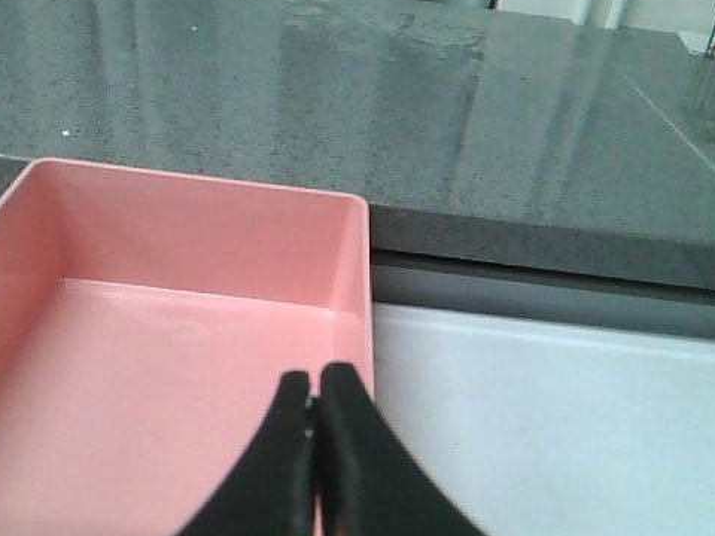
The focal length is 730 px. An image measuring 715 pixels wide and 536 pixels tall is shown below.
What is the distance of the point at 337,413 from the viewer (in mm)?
97

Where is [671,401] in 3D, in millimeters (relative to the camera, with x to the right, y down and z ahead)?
(231, 98, 570)

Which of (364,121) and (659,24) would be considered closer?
(364,121)

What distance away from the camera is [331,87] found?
748 mm

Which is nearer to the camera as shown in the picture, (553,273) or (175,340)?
(175,340)

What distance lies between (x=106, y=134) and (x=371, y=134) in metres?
0.23

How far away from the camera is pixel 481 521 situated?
450 mm

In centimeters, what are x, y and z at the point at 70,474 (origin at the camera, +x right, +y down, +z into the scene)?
(-16.3, 11.7, 41.8)

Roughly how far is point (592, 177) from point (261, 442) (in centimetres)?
61.5

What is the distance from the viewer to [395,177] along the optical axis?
1.952 feet

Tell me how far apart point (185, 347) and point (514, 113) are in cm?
43.2

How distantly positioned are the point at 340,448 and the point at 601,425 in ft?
1.60

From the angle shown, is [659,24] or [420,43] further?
[659,24]

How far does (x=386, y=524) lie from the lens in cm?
7.4

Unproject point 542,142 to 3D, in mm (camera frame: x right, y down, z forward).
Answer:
(177, -121, 711)

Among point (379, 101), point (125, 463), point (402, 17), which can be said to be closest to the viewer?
point (125, 463)

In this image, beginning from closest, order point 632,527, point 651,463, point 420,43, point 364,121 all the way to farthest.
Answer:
point 632,527 → point 651,463 → point 364,121 → point 420,43

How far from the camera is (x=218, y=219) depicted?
0.53 metres

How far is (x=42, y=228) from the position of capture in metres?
0.52

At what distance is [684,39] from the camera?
1.13 m

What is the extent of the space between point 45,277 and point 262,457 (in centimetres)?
49.4

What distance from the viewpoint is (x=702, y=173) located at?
702 mm

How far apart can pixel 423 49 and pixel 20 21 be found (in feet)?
1.54
